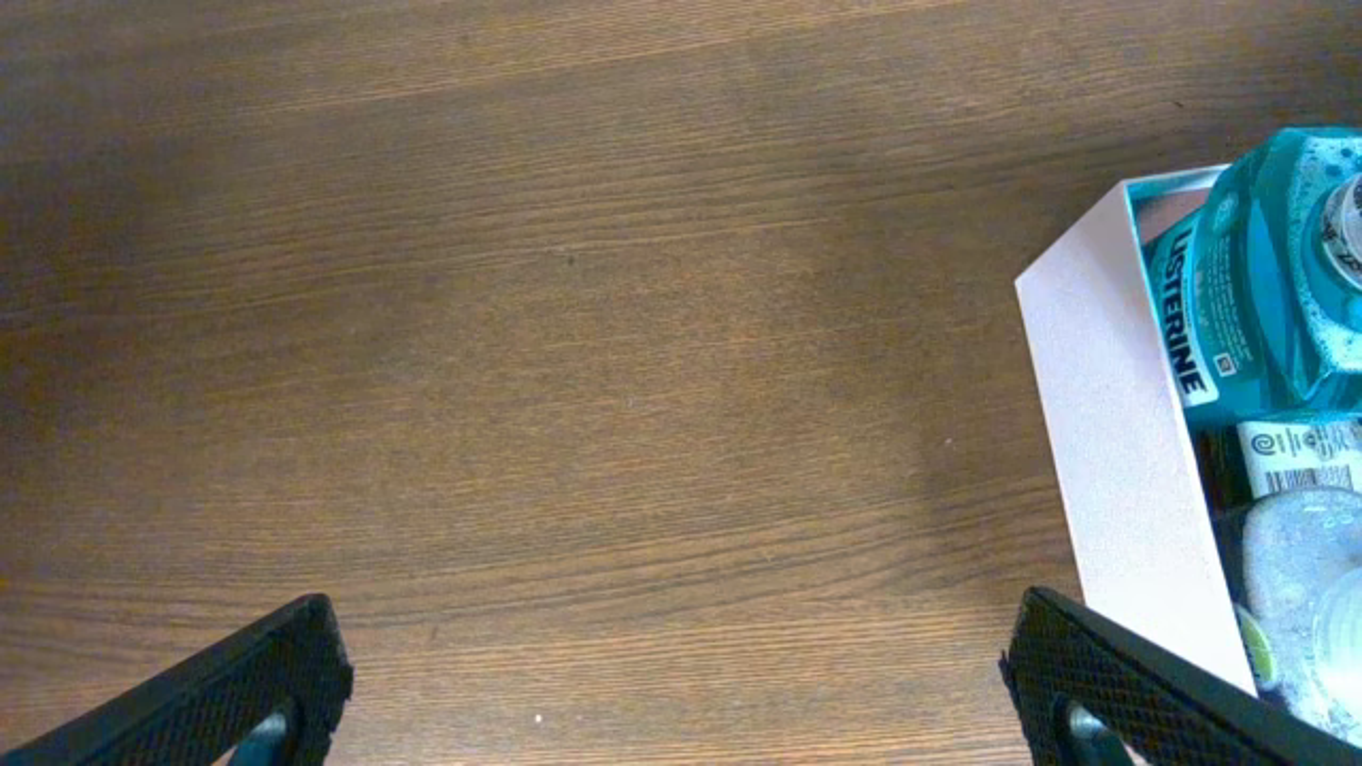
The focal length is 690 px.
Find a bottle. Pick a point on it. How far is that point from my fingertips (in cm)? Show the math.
Where the fingertips would meet: pixel (676, 629), depth ~ 9.5 cm
Bottle: pixel (1256, 264), depth ~ 18.0 cm
Ahead = object depth - fingertip depth = 18.0 - 9.5 = 8.5 cm
Right of the fingertips ~ 15.2 cm
Down from the fingertips ~ -6.5 cm
Total distance = sqrt(ahead**2 + right**2 + down**2) = sqrt(8.5**2 + 15.2**2 + (-6.5)**2) = 18.6 cm
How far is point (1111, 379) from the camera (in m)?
0.238
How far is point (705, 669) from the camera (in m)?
0.292
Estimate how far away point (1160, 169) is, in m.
0.314
